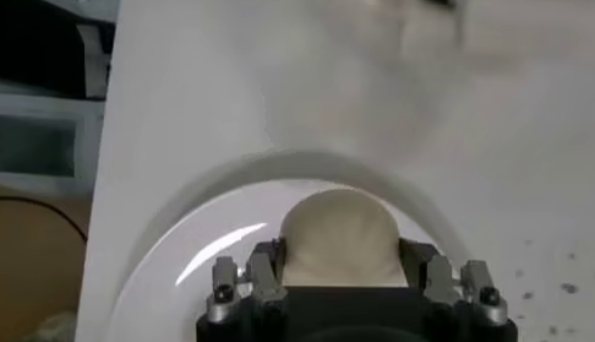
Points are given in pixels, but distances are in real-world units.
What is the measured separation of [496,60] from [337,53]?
152mm

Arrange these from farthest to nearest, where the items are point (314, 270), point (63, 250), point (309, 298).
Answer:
point (63, 250), point (314, 270), point (309, 298)

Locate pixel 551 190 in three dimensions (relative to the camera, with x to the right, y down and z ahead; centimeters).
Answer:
(24.1, 1.9, 36.4)

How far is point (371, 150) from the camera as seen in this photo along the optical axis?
0.366 meters

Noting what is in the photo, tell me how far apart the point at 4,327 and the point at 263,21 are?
119.4 cm

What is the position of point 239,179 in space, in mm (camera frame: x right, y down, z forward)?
(-52, 8, 368)

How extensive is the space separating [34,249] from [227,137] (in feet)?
3.333

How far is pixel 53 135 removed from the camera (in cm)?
88.8

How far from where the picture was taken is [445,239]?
365 millimetres

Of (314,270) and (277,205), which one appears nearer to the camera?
(314,270)

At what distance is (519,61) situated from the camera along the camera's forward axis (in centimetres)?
36.5

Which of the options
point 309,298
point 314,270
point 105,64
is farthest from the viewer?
point 105,64

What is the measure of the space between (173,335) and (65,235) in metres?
0.920

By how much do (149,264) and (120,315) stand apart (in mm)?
48

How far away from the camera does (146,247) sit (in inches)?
14.52

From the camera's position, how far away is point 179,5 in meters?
0.372

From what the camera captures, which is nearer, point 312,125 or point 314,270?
point 314,270

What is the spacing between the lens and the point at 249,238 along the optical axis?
14.04 inches

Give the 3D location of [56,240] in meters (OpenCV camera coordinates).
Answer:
(-0.643, 0.186, 1.122)

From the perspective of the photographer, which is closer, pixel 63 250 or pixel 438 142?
pixel 438 142

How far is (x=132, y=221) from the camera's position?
14.54 inches

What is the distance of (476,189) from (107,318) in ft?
1.158

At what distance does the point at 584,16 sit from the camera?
17.6 centimetres
